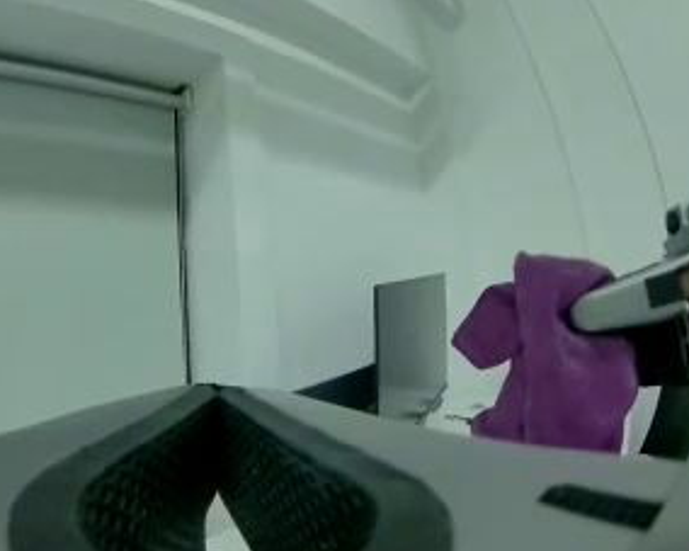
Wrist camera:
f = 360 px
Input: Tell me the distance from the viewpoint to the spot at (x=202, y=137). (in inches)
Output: 32.5 inches
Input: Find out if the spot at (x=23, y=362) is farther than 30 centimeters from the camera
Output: yes
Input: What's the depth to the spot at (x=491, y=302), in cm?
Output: 28.8 centimeters
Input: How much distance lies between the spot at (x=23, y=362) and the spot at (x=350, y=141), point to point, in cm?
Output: 110.2 centimeters
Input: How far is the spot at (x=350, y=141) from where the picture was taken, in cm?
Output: 116.9 centimeters
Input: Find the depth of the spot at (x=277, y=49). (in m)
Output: 0.937 meters
